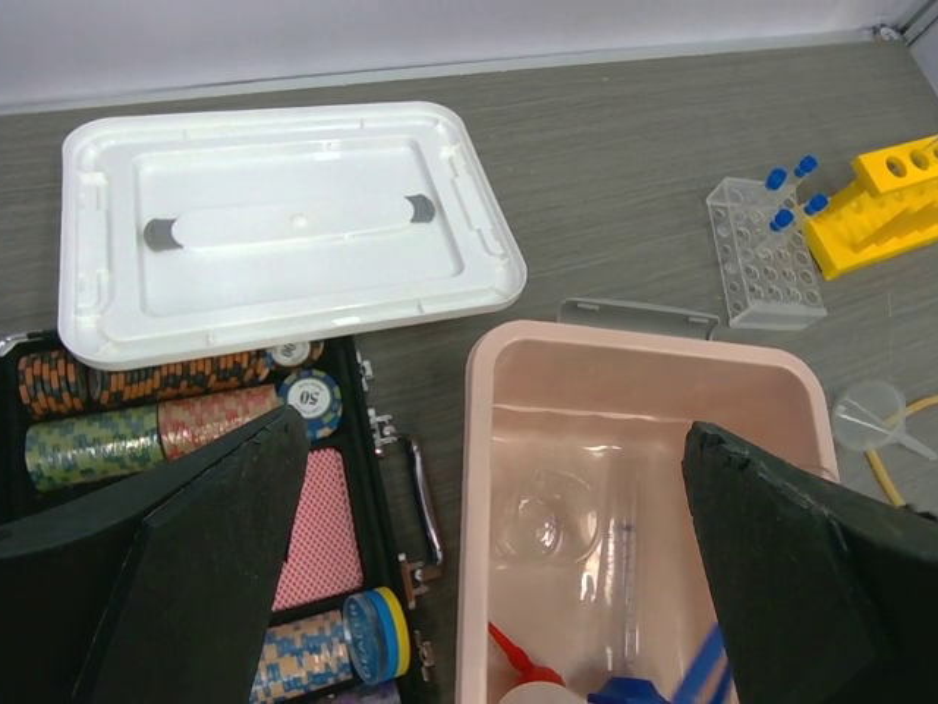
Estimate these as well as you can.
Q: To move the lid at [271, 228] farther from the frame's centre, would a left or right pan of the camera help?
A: right
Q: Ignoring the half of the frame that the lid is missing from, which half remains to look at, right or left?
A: left
